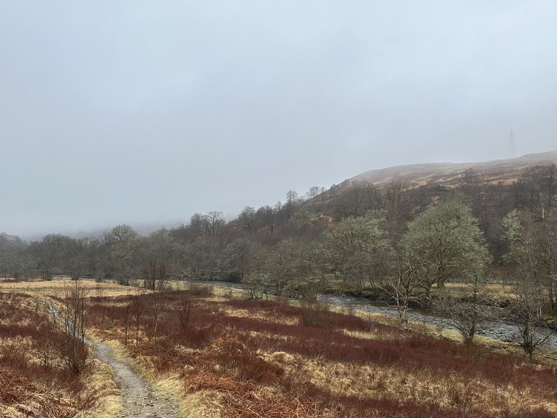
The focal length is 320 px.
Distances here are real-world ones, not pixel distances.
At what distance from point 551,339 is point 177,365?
32.1 metres

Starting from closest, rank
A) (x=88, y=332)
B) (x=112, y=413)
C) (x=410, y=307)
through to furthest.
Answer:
1. (x=112, y=413)
2. (x=88, y=332)
3. (x=410, y=307)

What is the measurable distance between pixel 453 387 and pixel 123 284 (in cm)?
5999

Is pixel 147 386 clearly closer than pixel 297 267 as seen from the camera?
Yes

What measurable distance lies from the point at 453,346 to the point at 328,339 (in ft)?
28.4

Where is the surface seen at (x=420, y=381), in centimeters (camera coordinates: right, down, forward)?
(599, 737, 1358)

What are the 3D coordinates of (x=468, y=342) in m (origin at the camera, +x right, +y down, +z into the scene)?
(13.22, 9.43, 22.67)

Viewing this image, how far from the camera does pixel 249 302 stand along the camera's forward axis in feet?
128

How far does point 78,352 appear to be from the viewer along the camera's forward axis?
435 inches

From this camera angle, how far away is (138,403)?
28.6 ft

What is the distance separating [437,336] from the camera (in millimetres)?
26607

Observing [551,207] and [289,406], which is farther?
[551,207]

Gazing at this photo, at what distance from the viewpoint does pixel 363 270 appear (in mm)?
48652

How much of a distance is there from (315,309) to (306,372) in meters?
16.8

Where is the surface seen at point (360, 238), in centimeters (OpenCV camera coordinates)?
(1479, 571, 5866)

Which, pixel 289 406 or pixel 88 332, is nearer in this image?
pixel 289 406

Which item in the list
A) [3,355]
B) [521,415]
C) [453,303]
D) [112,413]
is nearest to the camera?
[112,413]

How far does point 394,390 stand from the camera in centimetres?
1223

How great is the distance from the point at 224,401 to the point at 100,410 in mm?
3070

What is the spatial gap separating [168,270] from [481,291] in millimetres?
46737

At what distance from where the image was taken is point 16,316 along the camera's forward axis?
19.8m

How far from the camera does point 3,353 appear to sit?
11.4 metres

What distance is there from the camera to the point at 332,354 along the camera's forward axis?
52.2ft
